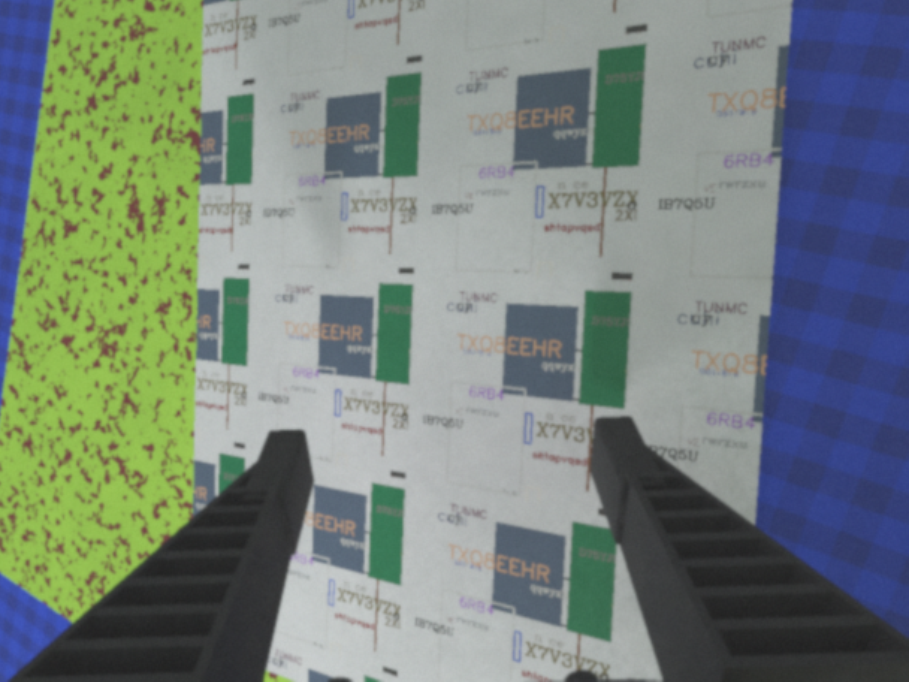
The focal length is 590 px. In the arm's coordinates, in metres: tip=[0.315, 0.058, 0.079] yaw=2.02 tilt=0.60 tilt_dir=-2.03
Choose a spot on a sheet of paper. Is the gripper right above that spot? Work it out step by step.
Sheet of paper: pixel (482, 286)
Spot straight below the gripper: (493, 424)
Offset right in the picture ≈ -0.001 m
Offset up in the picture ≈ 0.046 m
Picture right, in the arm's axes = (cos(yaw), sin(yaw)) = (cos(2.02), sin(2.02)) = (-0.434, 0.901)
Picture up, in the arm's axes = (-sin(yaw), cos(yaw)) = (-0.901, -0.434)
Move = offset right × picture right + offset up × picture up = -0.001 × (-0.434, 0.901) + 0.046 × (-0.901, -0.434) = (-0.041, -0.021) m
Target = tip + move = (0.315, 0.058) + (-0.041, -0.021) = (0.274, 0.037) m
Length of the move = √((-0.041)² + (-0.021)²) = 0.046 m
Lined up (within 0.02 m)? 0.046 ≥ 0.02, so no
